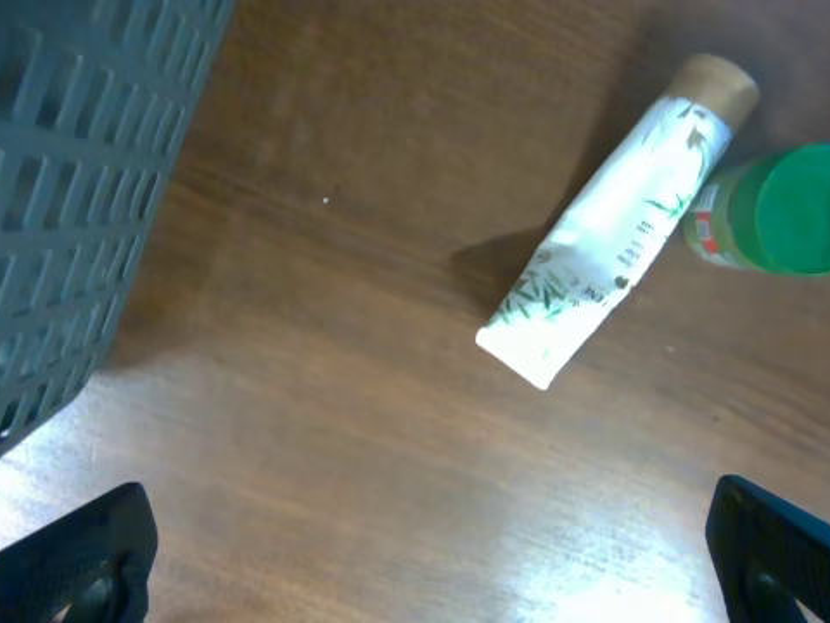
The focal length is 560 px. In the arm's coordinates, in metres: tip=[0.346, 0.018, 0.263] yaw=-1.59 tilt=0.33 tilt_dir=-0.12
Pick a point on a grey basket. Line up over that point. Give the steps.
Grey basket: at (40, 89)
Where the gripper would land: (418, 311)
Error right in the image ≈ -0.123 m
Error up in the image ≈ 0.092 m
Image right, in the arm's axes = (cos(yaw), sin(yaw)) = (cos(-1.59), sin(-1.59)) = (-0.019, -1.000)
Image up, in the arm's axes = (-sin(yaw), cos(yaw)) = (1.000, -0.019)
Move = error right × image right + error up × image up = -0.123 × (-0.019, -1.000) + 0.092 × (1.000, -0.019) = (0.094, 0.121) m
New position = tip + move = (0.346, 0.018) + (0.094, 0.121) = (0.440, 0.139) m
Distance to move = √(0.094² + 0.121²) = 0.153 m
Lined up to begin with (within 0.02 m)? 0.153 ≥ 0.02, so no
